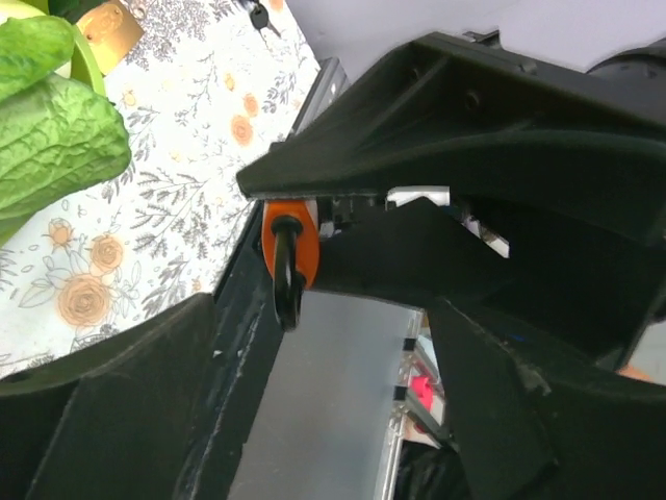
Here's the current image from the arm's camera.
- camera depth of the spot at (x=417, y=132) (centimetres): 12.8
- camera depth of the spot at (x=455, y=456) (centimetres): 101.4
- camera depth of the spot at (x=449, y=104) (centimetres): 13.1
